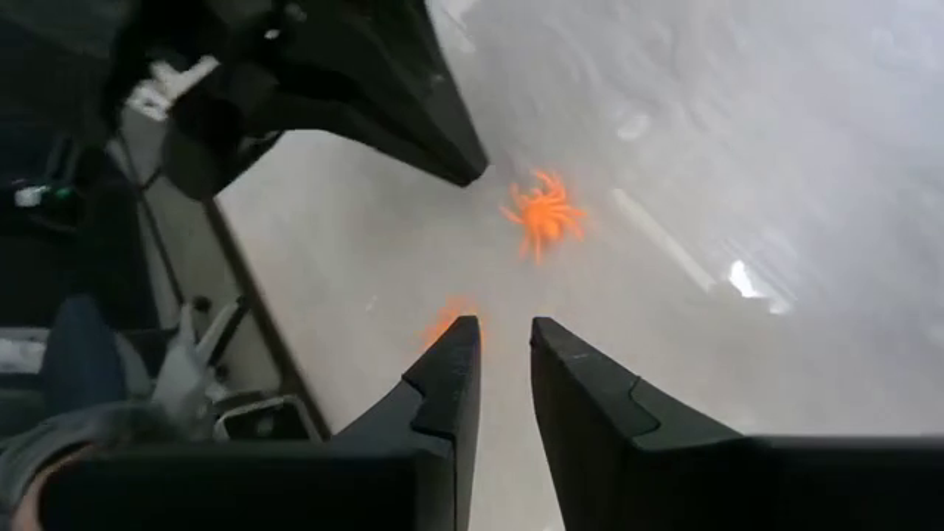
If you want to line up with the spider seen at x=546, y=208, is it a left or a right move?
right
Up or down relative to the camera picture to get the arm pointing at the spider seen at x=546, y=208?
up
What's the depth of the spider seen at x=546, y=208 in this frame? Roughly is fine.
roughly 18 cm
